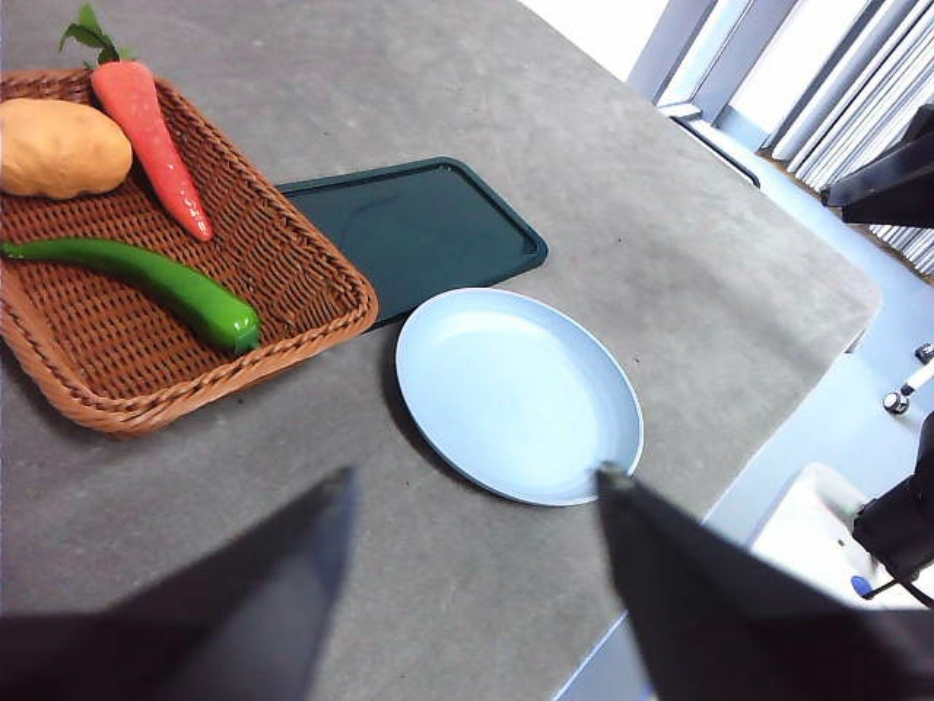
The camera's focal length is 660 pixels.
The basket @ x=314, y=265 sits 0.454 m from the camera.
Measured along the approach axis, the fingertips are short of the potato by 0.326 m.
I need to move sideways to line up with the basket, and the move is 0.112 m to the left.
The scene depth at the blue plate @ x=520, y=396 is 0.513 m.
Measured at the fingertips, my distance to the pepper is 0.354 m.
